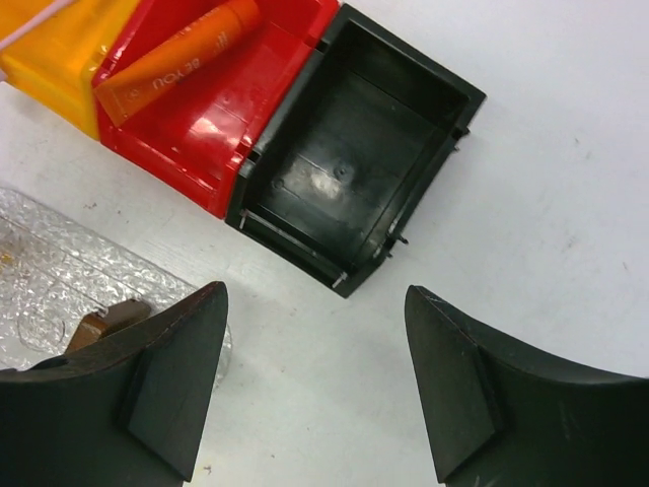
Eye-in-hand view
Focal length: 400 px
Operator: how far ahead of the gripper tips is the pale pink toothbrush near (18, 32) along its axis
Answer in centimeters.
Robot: That'd be 24.6 cm.
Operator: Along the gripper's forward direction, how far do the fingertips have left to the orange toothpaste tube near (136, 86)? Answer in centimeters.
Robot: About 19.4 cm, forward only.
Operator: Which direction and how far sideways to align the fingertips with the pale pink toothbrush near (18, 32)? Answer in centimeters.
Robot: For the pale pink toothbrush near (18, 32): 23.7 cm to the left.
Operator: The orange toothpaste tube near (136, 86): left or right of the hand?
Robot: For the orange toothpaste tube near (136, 86), it's left.
